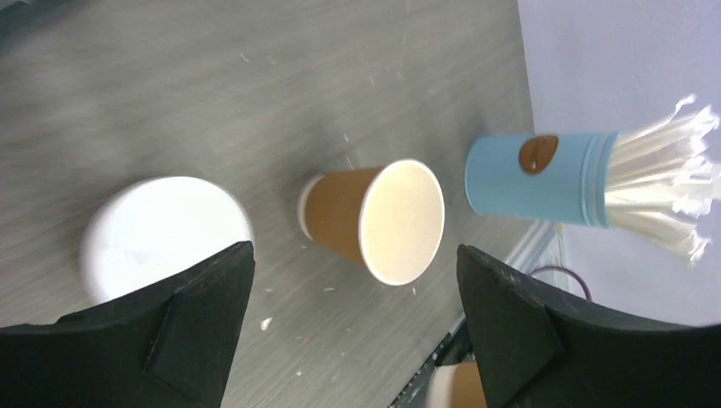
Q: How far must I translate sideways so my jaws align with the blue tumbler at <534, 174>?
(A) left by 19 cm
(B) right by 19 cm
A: B
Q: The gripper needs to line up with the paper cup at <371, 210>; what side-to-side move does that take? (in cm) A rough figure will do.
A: right by 1 cm
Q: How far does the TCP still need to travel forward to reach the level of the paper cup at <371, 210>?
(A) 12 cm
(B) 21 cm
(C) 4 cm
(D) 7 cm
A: D
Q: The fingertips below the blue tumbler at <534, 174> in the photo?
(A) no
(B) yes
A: B
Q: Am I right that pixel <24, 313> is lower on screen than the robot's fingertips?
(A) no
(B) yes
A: B
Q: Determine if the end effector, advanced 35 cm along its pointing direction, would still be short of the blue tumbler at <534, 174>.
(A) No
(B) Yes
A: A
